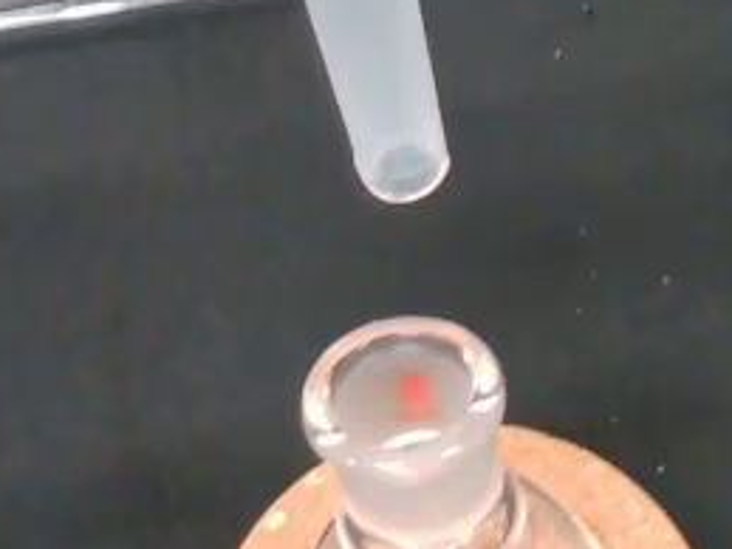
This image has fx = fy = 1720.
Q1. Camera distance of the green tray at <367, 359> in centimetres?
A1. no green tray in this image

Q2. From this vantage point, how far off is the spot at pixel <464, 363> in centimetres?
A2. 23.1

